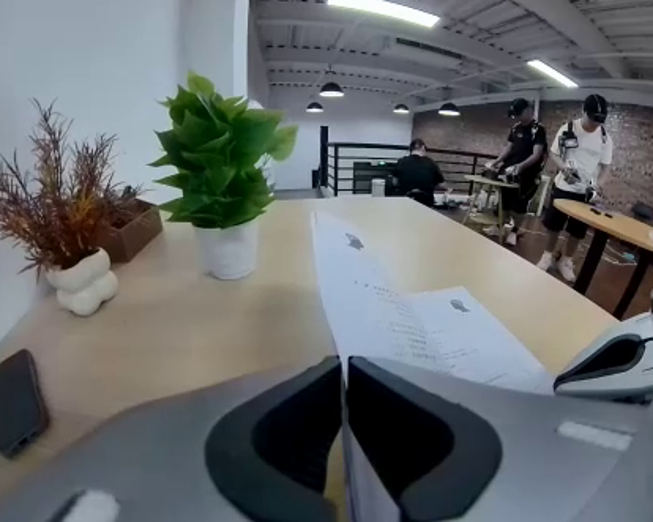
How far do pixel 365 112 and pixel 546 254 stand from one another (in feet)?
16.959

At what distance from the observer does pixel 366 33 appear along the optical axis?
3.009m

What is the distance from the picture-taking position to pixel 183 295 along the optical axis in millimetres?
338

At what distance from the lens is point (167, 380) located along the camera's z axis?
0.209 metres

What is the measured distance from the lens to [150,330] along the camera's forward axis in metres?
0.269

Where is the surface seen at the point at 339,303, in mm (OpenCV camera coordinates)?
(8, 26, 145)

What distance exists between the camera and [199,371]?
0.735 ft

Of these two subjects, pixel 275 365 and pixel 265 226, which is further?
pixel 265 226

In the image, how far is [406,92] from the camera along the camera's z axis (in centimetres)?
489.7

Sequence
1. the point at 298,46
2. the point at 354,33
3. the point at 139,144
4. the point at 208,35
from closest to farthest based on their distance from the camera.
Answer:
the point at 139,144
the point at 208,35
the point at 354,33
the point at 298,46

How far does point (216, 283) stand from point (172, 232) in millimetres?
317

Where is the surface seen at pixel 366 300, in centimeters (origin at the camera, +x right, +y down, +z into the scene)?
(2.6, 2.6, 15.4)

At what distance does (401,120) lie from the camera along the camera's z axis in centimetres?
527.1

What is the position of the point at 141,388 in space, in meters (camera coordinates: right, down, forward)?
(-0.189, 0.133, 0.196)

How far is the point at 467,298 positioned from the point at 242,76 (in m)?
1.695

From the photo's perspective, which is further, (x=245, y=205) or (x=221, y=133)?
(x=245, y=205)

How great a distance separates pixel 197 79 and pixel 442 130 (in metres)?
6.618

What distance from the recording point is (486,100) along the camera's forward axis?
4.199 m

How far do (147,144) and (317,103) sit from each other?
18.205 feet

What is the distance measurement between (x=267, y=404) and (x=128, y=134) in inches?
37.52

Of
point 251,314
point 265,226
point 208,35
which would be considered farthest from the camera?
point 208,35

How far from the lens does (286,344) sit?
26.2cm
